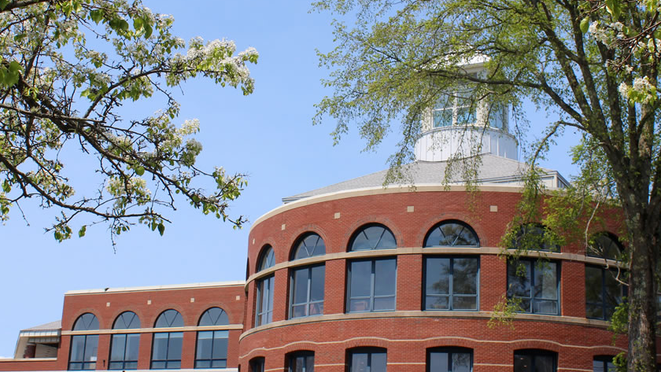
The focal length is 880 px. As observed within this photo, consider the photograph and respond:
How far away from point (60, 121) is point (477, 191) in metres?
16.4

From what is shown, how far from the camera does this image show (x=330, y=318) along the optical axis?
104 feet

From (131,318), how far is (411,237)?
2395 centimetres

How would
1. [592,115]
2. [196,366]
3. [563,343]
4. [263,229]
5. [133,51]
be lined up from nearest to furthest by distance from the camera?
1. [133,51]
2. [592,115]
3. [563,343]
4. [263,229]
5. [196,366]

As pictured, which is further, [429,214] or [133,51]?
[429,214]

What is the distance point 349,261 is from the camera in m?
32.5

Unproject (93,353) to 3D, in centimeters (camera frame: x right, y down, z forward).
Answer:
(-1359, 960, 5007)

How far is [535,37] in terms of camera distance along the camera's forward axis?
20621 mm

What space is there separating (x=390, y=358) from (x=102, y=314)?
82.5ft

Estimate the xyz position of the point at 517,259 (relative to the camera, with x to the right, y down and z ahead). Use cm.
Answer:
(515, 204, 2423)

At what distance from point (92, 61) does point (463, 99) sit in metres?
14.6

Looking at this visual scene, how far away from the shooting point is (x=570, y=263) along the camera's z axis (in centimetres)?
3141

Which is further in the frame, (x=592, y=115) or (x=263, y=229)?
(x=263, y=229)

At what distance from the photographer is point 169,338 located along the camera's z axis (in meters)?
48.4

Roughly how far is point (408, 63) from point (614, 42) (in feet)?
36.7

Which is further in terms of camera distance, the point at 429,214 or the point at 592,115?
the point at 429,214

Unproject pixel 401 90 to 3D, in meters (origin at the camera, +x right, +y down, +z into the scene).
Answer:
(1.78, -2.37, 22.02)

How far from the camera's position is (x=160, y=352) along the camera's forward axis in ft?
158

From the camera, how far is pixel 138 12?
9.85 metres

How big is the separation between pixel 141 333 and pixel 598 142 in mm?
34605

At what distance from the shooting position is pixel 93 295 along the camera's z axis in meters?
51.0

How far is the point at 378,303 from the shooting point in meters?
31.7

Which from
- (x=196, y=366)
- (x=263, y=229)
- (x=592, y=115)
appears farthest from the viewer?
(x=196, y=366)
